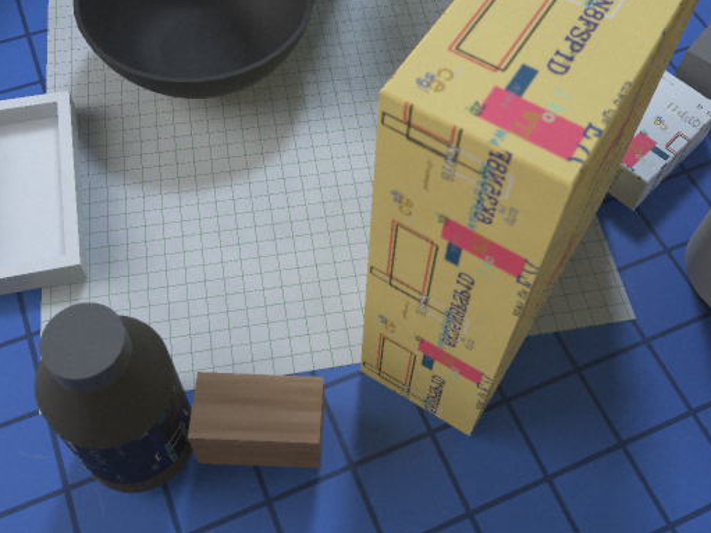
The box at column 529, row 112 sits 23.9 centimeters from the camera.
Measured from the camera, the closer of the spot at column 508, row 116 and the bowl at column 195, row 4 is the spot at column 508, row 116.
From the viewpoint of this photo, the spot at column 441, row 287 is 31.1 centimeters away.
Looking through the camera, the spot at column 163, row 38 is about 52.4 centimeters away.
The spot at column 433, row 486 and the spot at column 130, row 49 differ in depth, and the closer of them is the spot at column 433, row 486.
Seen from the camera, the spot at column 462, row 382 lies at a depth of 36.5 centimeters.
